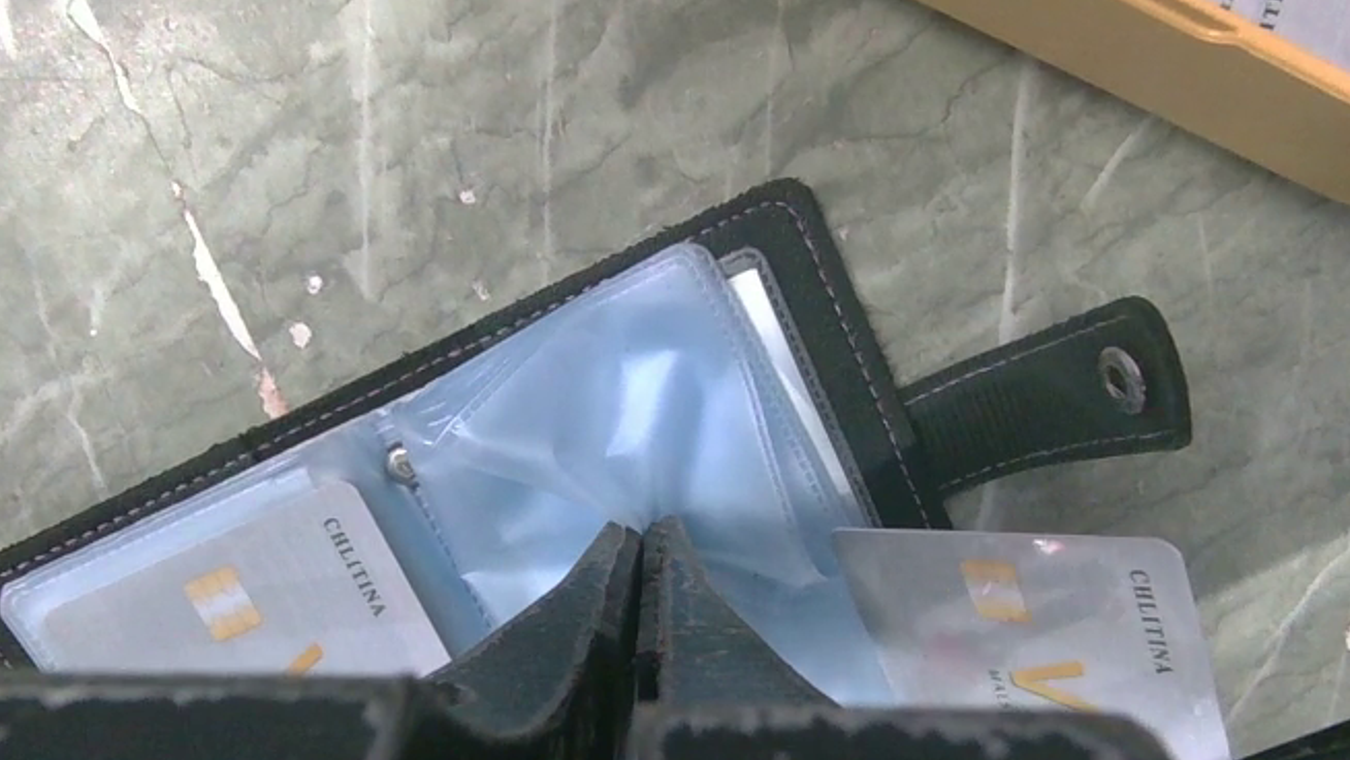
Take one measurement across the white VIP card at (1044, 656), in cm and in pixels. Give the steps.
True span: about 5.1 cm
Opposite edges: (880, 650), (1210, 664)
Span in pixels = sqrt((1210 - 880)^2 + (664 - 650)^2) = 330 px
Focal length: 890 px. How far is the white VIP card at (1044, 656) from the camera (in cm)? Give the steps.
Distance = focal length * true span / span in pixels = 890 * 5.1 / 330 = 13.8 cm
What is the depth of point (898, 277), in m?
0.149
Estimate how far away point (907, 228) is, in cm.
14.7
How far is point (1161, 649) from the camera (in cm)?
11.9
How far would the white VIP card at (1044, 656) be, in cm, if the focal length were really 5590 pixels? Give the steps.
Distance = focal length * true span / span in pixels = 5590 * 5.1 / 330 = 86.4 cm
